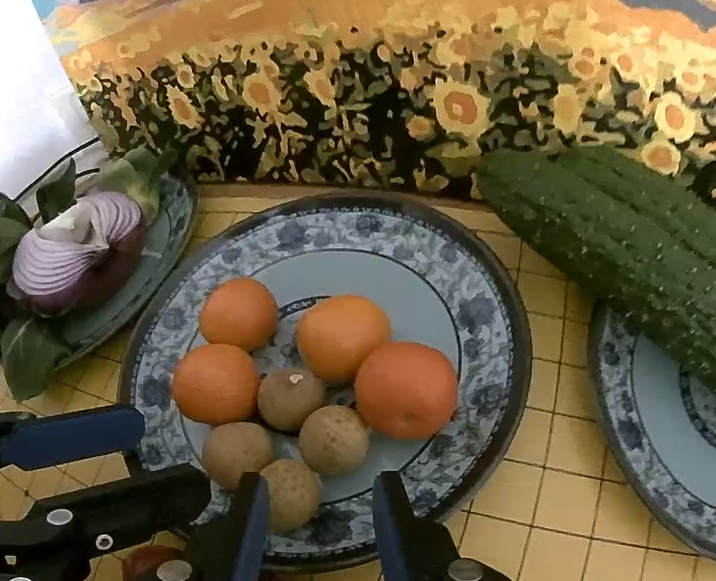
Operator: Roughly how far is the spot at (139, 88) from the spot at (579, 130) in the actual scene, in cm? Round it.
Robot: roughly 26 cm
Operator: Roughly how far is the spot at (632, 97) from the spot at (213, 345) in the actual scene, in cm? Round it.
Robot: roughly 21 cm
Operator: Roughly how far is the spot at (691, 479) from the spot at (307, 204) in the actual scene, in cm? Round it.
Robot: roughly 22 cm
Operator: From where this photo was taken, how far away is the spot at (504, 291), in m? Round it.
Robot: roughly 0.18 m
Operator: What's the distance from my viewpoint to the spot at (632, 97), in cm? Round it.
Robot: roughly 16 cm
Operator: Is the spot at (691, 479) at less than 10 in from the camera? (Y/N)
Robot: Y
